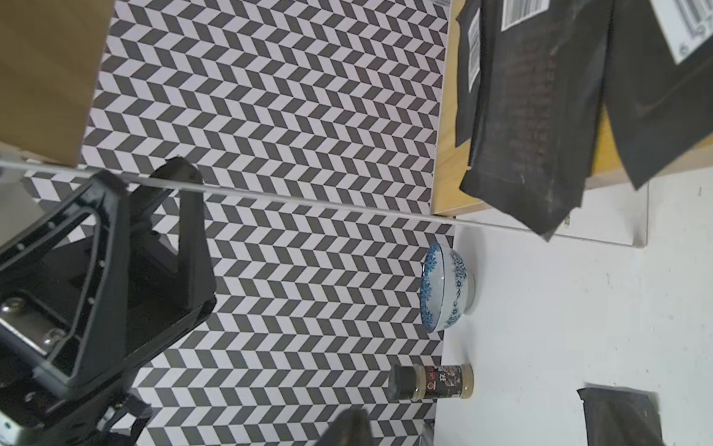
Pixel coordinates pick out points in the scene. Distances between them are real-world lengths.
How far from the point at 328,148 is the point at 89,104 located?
49.1 cm

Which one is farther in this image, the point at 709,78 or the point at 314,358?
the point at 314,358

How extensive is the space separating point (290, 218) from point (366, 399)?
28.9 cm

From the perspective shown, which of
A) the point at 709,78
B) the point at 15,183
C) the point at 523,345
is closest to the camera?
the point at 709,78

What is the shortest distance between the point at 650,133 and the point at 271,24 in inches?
26.71

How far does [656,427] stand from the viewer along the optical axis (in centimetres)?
23.4

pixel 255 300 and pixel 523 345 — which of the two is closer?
pixel 523 345

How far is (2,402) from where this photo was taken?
211 mm

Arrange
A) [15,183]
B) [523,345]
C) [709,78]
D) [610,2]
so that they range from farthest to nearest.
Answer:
[523,345], [15,183], [610,2], [709,78]

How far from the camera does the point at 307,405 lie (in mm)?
675

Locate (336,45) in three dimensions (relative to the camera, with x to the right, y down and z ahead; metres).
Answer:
(-0.027, -0.271, 0.673)

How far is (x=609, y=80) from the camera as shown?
0.083 m

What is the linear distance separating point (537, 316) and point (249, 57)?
546mm

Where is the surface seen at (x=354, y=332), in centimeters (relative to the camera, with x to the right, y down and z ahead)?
(0.4, 15.8, 68.0)

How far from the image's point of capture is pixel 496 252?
46.6 cm

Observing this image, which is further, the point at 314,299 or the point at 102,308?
the point at 314,299

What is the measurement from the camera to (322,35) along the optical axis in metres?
0.670

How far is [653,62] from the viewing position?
0.232 feet

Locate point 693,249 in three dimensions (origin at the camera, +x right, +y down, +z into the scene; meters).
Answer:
(0.205, 0.017, 0.216)

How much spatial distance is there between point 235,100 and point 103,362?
0.509m

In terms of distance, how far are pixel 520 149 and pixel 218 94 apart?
0.621 m

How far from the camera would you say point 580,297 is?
315mm

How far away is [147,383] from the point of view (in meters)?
0.651
